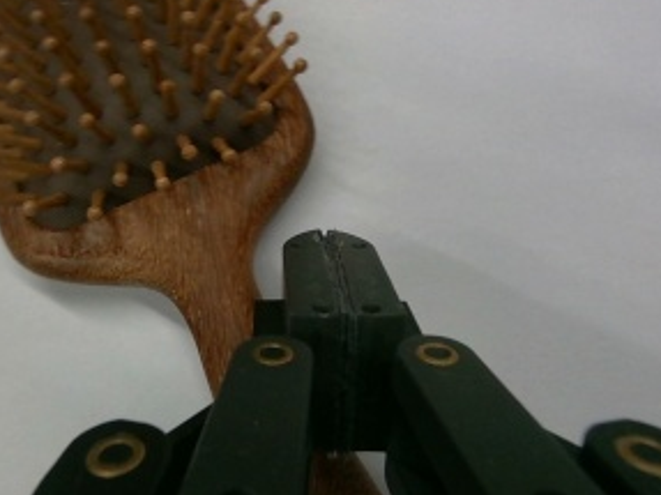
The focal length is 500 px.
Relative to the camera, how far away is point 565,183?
0.138 m

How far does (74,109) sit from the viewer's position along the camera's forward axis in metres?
0.111

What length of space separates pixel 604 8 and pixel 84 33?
154mm

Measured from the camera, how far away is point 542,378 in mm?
119

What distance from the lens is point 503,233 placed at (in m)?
0.132

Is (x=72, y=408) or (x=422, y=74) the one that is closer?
(x=72, y=408)

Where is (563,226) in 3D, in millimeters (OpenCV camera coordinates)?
(59, -5, 133)

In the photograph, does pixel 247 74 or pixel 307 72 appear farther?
pixel 307 72

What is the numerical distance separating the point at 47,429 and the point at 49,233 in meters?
0.046

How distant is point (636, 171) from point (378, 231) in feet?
0.233

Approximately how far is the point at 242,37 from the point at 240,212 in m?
0.044

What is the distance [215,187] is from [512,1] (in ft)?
0.393

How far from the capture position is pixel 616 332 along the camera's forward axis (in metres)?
0.123

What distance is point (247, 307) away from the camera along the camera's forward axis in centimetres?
9.4

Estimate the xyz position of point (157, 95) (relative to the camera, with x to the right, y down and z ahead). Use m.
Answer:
(-0.040, -0.036, 0.113)

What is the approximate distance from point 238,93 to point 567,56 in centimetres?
10.3

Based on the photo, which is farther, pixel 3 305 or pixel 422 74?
pixel 422 74

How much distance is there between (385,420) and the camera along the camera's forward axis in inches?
3.18

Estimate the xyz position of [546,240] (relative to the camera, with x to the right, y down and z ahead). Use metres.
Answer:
(0.054, -0.002, 0.132)

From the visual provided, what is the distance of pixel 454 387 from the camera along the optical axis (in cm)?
6.5

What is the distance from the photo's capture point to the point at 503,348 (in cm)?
12.1
